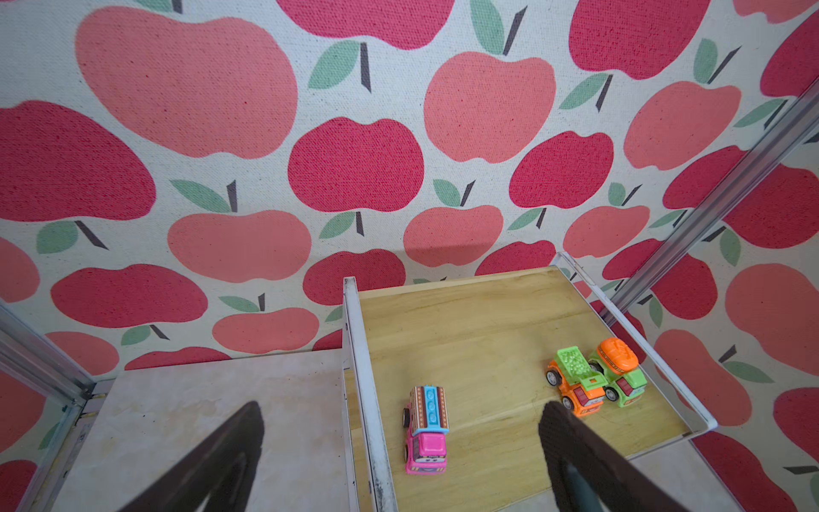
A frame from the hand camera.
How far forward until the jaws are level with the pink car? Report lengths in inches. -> 2.8 inches.
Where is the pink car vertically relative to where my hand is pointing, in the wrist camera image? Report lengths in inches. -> 4.2 inches down.
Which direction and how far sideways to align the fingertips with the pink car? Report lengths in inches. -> 0.7 inches to the right.
